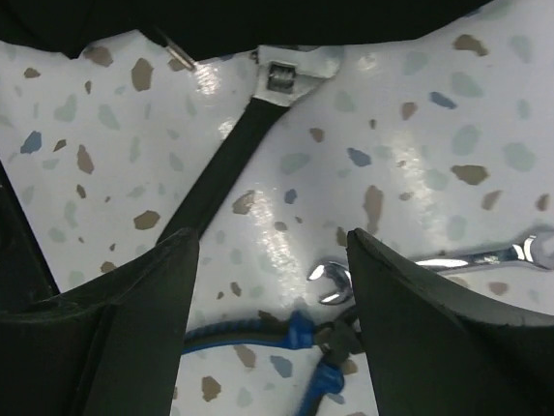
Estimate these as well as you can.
- the spanner at (525,253) forward distance from tips along the tool axis: 0.031m
- left or right from the jaws to the spanner at (525,253): Right
